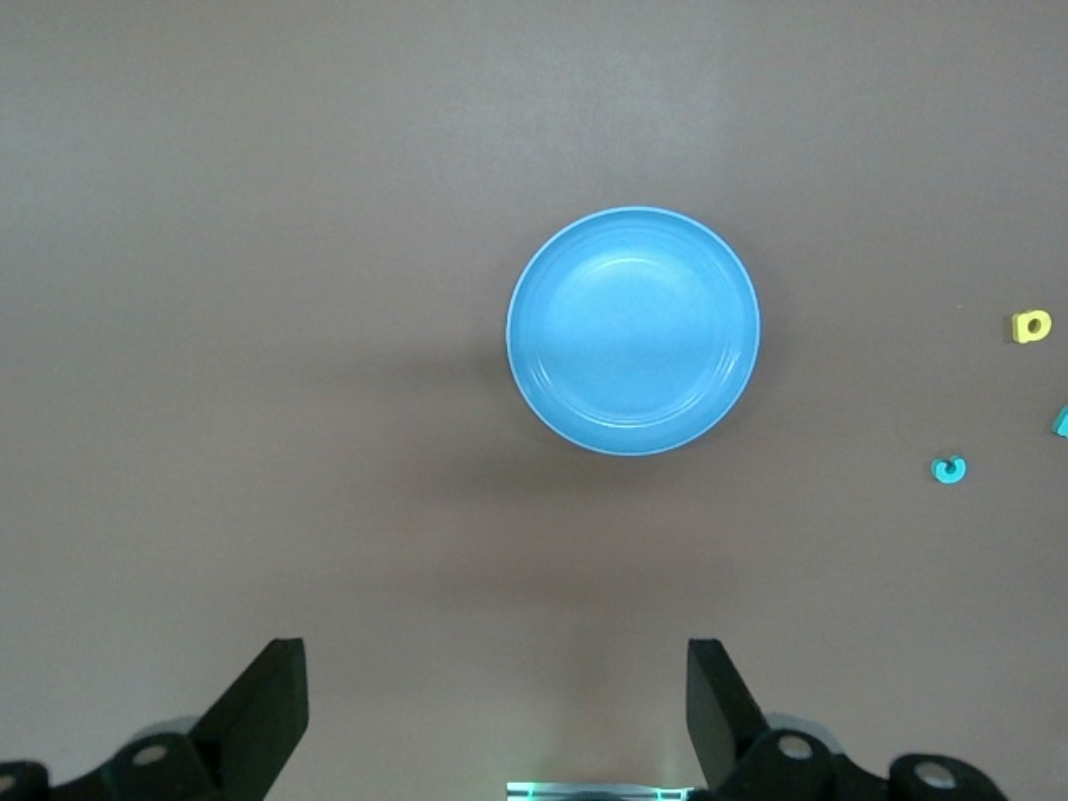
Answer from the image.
Find the distance between the blue plate and the camera.
(1) 201.0 centimeters (2) 51.9 centimeters (3) 102.1 centimeters
2

What's the actual width across the blue plate?
(1) 7.4 centimeters (2) 12.0 centimeters (3) 19.5 centimeters
3

